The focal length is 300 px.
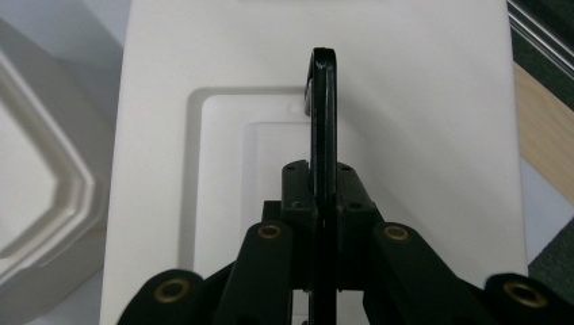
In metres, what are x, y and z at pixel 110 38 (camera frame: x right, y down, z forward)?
(-0.184, -0.129, 0.305)

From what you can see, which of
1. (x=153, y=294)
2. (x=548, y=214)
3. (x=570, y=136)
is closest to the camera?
(x=153, y=294)

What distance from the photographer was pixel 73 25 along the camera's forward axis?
0.309 m

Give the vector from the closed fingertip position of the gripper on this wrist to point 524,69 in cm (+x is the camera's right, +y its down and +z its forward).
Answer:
(25.5, -10.9, 21.1)

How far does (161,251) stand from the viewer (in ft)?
0.454

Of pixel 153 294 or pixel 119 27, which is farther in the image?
pixel 119 27

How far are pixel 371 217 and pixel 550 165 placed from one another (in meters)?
0.338

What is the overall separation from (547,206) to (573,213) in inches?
0.95

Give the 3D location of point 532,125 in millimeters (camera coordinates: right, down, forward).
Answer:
(260, -39, 308)

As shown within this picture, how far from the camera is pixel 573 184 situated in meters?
0.297

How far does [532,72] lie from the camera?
32.3 centimetres

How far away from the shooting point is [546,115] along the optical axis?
31.0 cm

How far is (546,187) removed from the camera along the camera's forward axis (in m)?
0.274

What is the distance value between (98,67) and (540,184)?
450mm

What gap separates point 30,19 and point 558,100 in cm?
56.8

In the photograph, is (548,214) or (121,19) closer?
(548,214)

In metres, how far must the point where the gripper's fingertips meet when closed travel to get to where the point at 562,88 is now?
0.366

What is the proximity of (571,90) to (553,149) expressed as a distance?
73 mm

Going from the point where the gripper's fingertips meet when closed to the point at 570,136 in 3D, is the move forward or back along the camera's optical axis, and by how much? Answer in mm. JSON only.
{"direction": "forward", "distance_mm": 193}

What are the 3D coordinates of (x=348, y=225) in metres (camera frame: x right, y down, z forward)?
(0.016, 0.016, 0.075)

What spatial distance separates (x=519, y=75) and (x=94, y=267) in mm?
465

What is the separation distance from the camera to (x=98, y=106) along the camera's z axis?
0.966 feet

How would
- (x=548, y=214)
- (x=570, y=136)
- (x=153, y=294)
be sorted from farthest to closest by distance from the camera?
1. (x=570, y=136)
2. (x=548, y=214)
3. (x=153, y=294)

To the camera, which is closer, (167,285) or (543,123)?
(167,285)

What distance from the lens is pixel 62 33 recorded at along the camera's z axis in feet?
1.008

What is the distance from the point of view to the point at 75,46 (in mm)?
305

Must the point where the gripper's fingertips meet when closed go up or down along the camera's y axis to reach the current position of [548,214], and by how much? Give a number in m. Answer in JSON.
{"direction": "down", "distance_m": 0.042}
